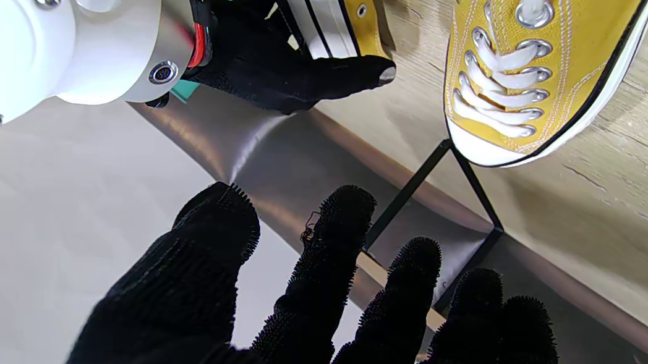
How far is point (392, 161) from where the picture was taken? Answer in a sentence. The estimated depth of point (392, 161) from the camera is 55.0cm.
Need the closer of point (123, 85) and the yellow shoe near (543, 60) to the camera. Answer in a sentence. From the camera's viewpoint, the closer of point (123, 85) and the yellow shoe near (543, 60) is the yellow shoe near (543, 60).
How far does point (198, 174) lie from the point of view of this shot? Answer in a sentence. The scene depth at point (198, 174) is 64.9cm.
Report the depth value at point (588, 179). Answer in a sentence. The scene depth at point (588, 179) is 24.8cm.
